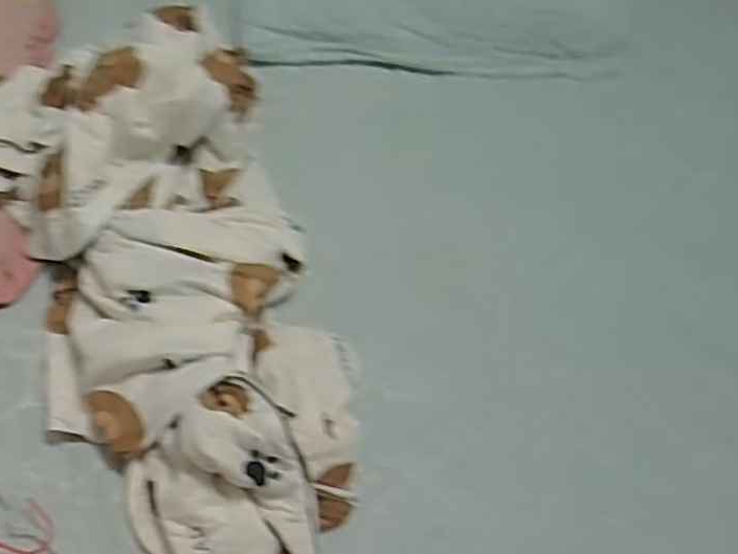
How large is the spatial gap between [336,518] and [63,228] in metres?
0.482

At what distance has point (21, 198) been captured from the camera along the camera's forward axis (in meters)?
0.959

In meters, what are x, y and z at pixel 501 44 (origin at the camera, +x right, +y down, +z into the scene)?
(0.200, -0.383, 1.396)

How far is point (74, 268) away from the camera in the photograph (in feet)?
2.955

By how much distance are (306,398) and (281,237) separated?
22.3cm

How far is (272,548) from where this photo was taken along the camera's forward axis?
0.759 m

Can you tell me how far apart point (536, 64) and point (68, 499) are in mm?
1060

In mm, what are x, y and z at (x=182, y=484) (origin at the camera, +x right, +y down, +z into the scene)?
(-198, 218, 756)

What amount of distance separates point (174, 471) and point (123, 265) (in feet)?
0.844

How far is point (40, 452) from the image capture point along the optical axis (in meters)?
0.800

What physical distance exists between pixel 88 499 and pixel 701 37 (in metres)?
1.285

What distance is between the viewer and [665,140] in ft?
4.740

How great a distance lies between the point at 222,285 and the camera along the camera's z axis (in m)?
0.845

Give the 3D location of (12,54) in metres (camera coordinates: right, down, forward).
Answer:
(-0.537, -0.334, 1.078)

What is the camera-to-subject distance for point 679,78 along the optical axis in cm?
147.0

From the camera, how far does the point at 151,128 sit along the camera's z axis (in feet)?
3.106

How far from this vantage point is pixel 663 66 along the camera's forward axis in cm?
147.6
